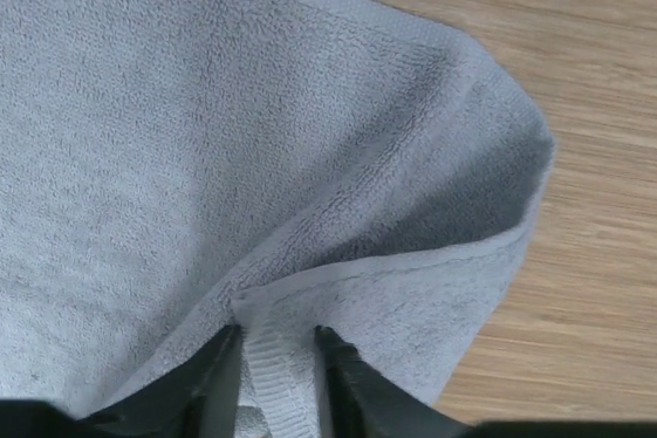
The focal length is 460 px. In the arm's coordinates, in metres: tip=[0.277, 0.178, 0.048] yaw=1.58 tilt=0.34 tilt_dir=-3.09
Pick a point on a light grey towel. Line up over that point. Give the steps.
Light grey towel: at (139, 175)
Going straight down, the gripper lands at: (275, 335)
Offset right in the image ≈ -0.048 m
Offset up in the image ≈ 0.041 m
Image right, in the arm's axes = (cos(yaw), sin(yaw)) = (cos(1.58), sin(1.58)) = (-0.009, 1.000)
Image up, in the arm's axes = (-sin(yaw), cos(yaw)) = (-1.000, -0.009)
Move = offset right × image right + offset up × image up = -0.048 × (-0.009, 1.000) + 0.041 × (-1.000, -0.009) = (-0.041, -0.048) m
New position = tip + move = (0.277, 0.178) + (-0.041, -0.048) = (0.236, 0.130) m
Length of the move = √((-0.041)² + (-0.048)²) = 0.063 m
Lined up already (within 0.02 m)? 0.063 ≥ 0.02, so no
